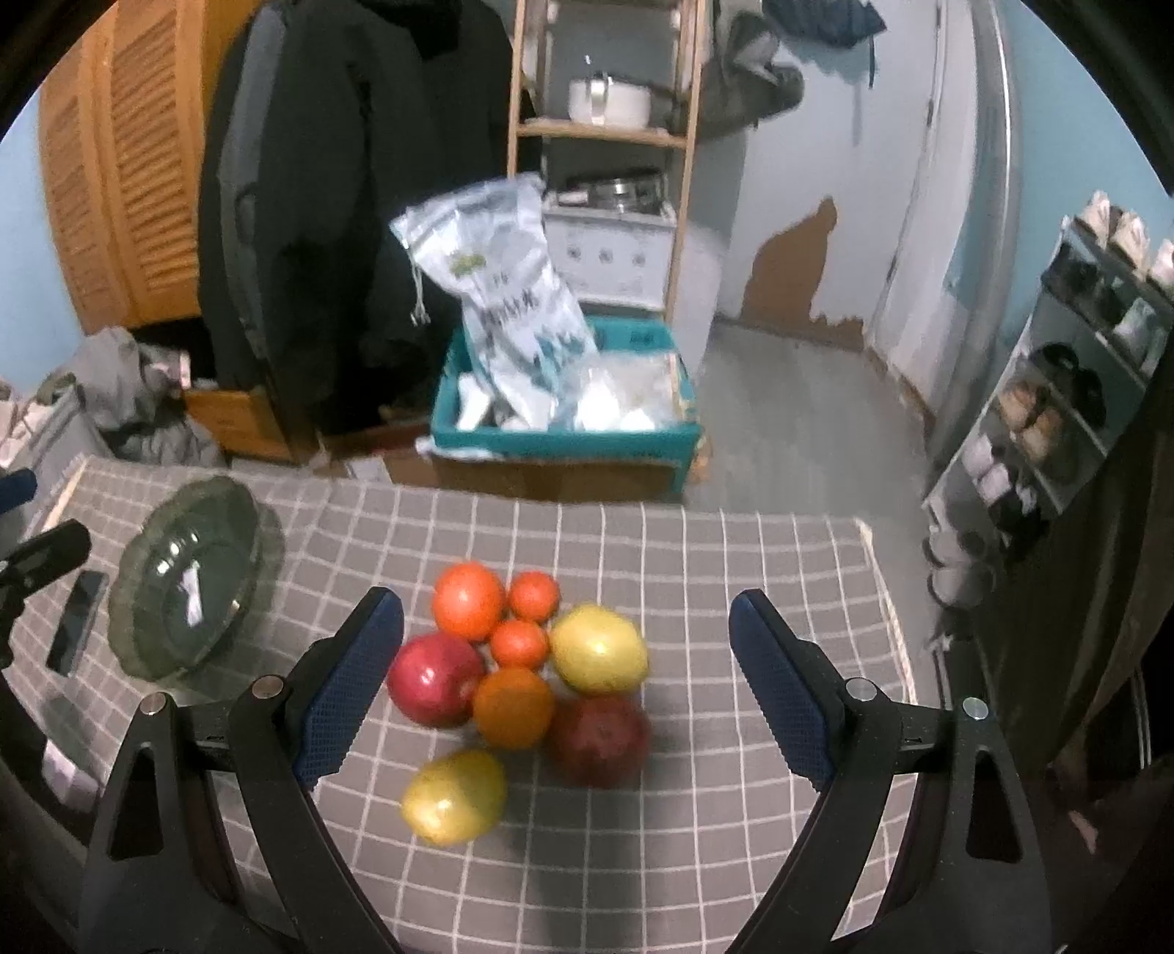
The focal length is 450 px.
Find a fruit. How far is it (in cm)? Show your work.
Location: (514, 661)
Endpoints: (490, 640), (549, 645)
Apparent span = √((549 - 490)² + (645 - 640)²) = 59 px
Physical span ≈ 4.5 cm
Distance = focal length × physical span / apparent span = 450 × 4.5 / 59 = 34.3 cm
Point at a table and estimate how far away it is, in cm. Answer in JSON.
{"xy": [734, 573], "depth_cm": 40.5}
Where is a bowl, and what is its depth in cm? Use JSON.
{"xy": [191, 573], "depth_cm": 36.5}
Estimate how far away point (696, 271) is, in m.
1.01
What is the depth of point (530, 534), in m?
0.42
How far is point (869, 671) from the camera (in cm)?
31.2
